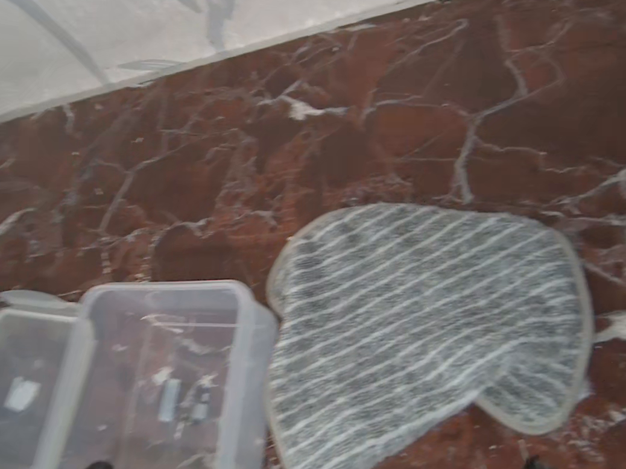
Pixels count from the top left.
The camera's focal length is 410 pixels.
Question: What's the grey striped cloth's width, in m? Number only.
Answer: 0.165

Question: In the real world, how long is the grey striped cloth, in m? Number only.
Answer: 0.242

